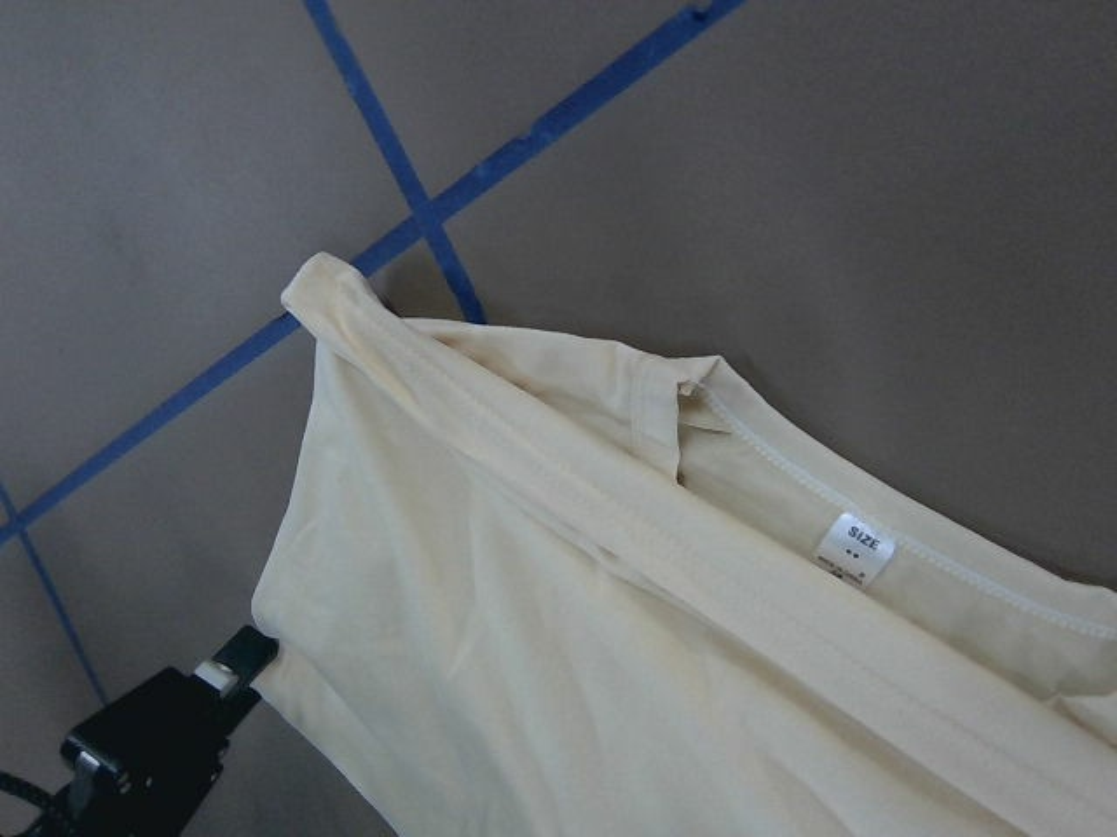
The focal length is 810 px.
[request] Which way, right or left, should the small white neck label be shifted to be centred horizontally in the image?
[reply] left
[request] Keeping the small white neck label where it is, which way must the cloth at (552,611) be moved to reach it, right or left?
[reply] right
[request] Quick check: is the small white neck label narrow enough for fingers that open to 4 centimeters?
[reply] yes
